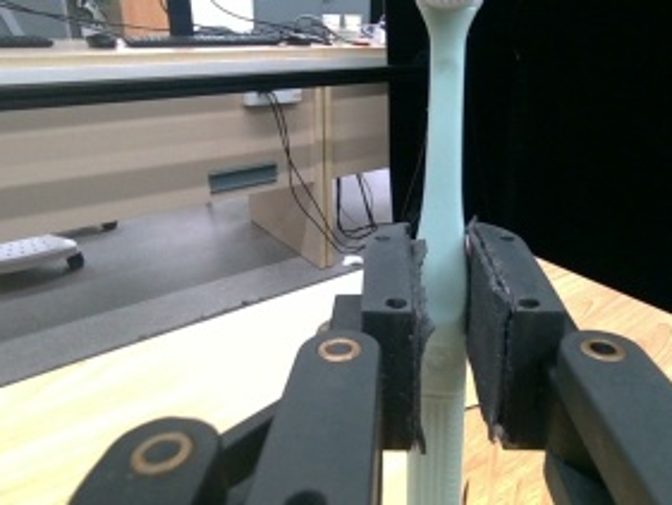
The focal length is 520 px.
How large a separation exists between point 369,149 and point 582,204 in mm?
820

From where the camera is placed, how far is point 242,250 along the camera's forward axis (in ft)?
6.909

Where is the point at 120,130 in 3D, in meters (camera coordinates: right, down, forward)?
(-0.549, -0.315, 1.385)

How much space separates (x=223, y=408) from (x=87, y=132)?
1197 millimetres

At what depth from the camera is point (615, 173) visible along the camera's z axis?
1.087m

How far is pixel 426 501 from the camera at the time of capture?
11.5 cm

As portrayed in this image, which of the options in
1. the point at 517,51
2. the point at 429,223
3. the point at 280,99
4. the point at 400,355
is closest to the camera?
the point at 400,355

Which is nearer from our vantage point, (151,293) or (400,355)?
(400,355)

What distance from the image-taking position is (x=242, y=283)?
72.88 inches

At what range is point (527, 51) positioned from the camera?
1.239 meters

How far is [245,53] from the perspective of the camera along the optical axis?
1359 mm

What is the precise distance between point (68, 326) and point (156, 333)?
276 millimetres

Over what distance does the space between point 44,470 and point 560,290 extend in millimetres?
425

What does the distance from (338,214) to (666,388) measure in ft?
6.085

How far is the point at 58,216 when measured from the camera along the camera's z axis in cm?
140.3

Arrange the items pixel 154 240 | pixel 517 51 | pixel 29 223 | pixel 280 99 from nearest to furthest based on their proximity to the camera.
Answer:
pixel 517 51 < pixel 29 223 < pixel 280 99 < pixel 154 240

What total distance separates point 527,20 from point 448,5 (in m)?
1.324

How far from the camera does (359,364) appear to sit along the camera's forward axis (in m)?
0.069

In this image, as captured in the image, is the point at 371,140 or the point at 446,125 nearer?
the point at 446,125

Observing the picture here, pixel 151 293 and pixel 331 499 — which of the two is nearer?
pixel 331 499

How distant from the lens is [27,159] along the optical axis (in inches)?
51.64

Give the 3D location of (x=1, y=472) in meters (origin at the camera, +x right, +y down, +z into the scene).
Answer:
(-0.189, 0.125, 0.317)

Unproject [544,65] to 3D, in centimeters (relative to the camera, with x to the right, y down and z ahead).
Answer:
(50.3, -45.2, 119.8)
